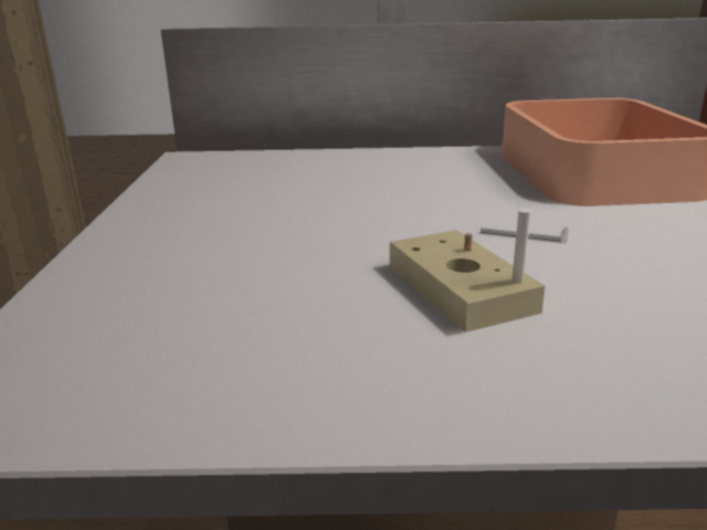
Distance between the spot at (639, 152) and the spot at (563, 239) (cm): 14
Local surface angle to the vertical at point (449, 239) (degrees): 89
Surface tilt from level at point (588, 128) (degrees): 90
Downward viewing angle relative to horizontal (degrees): 25
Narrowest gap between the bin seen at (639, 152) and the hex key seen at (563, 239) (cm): 7
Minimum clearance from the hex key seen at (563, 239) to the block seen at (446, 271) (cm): 5
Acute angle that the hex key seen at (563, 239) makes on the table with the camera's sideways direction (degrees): 20
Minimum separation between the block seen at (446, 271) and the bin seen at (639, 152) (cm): 17
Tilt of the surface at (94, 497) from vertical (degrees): 0
